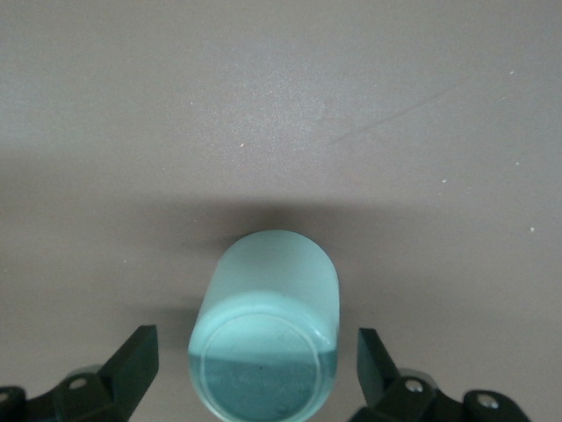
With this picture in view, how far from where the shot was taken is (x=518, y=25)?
184mm

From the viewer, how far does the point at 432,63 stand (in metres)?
0.187

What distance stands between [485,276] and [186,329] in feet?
0.605

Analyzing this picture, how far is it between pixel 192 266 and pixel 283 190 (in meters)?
0.072

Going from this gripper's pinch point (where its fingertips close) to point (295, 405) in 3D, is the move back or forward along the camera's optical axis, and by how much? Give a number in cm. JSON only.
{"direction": "back", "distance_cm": 4.0}

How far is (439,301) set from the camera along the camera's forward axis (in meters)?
0.204

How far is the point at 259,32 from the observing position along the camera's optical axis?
189mm

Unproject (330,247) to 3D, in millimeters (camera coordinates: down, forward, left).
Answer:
(21, 202, -28)

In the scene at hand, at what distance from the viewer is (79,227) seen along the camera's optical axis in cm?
20.6

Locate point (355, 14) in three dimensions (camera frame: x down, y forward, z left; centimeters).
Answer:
(-10.9, 18.6, -4.0)

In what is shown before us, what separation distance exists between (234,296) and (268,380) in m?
0.033

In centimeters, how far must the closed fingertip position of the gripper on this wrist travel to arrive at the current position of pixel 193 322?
6.6

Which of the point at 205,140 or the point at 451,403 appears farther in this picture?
the point at 205,140

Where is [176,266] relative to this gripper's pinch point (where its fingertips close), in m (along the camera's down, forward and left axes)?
(-0.027, 0.043, 0.054)

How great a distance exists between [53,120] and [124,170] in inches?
2.00

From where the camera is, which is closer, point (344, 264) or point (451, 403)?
point (451, 403)

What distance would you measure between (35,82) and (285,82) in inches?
5.74

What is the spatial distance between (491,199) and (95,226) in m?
0.236

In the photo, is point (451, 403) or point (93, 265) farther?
point (93, 265)

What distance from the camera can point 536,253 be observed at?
0.198 meters

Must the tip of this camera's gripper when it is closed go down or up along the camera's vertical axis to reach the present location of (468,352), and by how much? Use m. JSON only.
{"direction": "down", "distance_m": 0.027}

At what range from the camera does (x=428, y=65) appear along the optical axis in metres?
0.188

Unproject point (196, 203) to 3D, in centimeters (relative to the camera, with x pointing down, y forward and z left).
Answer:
(-0.5, 20.2, 5.2)

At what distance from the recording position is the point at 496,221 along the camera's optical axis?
197 millimetres

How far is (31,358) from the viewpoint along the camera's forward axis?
217 mm
